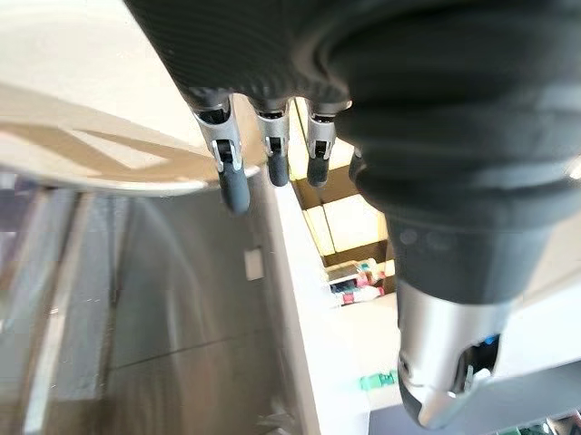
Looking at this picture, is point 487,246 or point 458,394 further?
point 458,394

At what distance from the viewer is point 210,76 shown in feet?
0.253

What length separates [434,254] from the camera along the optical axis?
2.46 inches

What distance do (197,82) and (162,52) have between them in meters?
0.010

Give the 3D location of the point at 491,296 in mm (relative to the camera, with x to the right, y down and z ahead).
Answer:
(44, 14, 64)

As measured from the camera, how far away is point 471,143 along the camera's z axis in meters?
0.048

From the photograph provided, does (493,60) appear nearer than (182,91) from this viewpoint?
Yes

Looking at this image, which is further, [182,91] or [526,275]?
[182,91]

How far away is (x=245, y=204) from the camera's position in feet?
0.585

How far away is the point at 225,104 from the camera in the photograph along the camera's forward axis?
0.106 metres

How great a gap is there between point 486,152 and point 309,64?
0.133 feet

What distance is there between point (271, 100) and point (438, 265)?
7.1 cm

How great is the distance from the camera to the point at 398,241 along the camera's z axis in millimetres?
66

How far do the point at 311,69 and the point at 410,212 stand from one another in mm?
39

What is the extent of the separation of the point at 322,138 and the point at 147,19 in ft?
0.304

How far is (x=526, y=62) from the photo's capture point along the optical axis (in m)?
0.041

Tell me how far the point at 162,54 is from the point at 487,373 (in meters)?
0.123

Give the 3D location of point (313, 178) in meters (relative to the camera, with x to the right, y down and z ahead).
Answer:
(0.010, -0.034, 0.173)

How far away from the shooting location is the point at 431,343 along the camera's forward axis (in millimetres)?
77

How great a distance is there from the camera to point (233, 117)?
130mm

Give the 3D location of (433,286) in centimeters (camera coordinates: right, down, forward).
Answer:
(3.2, 1.3, 6.7)
